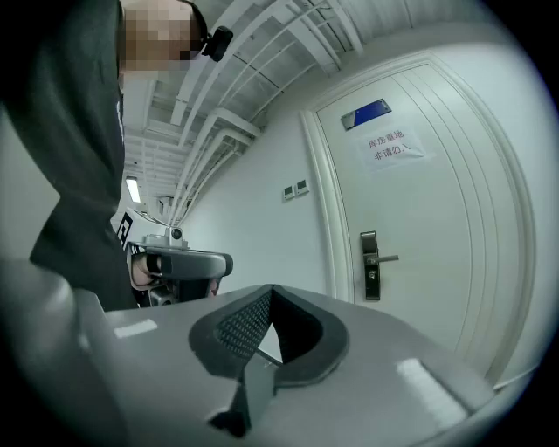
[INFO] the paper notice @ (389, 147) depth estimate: 48.3cm.
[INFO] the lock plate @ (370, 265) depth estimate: 53.3cm.
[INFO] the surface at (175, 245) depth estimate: 17.4cm.
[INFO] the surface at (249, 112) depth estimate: 119.1cm.
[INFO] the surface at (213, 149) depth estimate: 127.2cm.
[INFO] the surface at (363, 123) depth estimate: 55.9cm.
